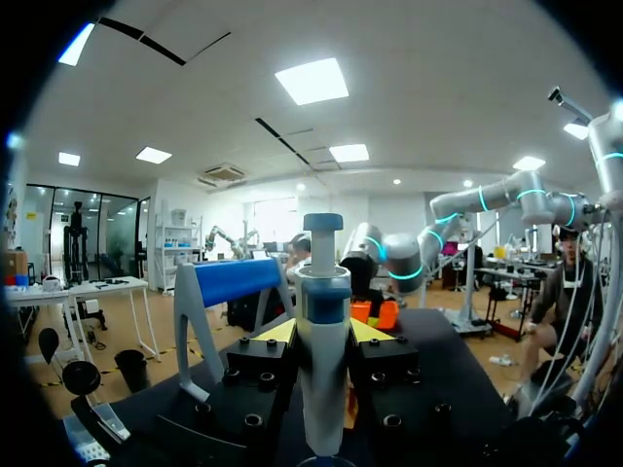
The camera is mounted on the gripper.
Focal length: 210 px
Q1. Does pixel 236,318 appear closer to the camera than pixel 438,127 in this picture?
A1. Yes.

Q2. Report the point-to-point distance between pixel 423,146 and pixel 438,127. Use cm. Tell me briefly.
A2. They're about 63cm apart.

Q3. what is the distance from camera to pixel 417,144 minus the distance to pixel 297,387
Use cm. Tell me briefly.
A3. I'd say 244cm.

